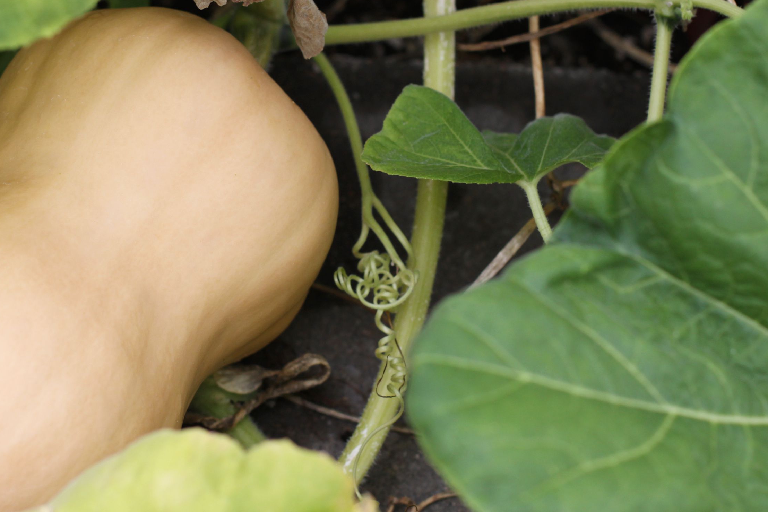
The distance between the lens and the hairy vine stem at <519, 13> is 19.5 inches.
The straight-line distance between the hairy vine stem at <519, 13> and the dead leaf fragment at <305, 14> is 3.6 inches.
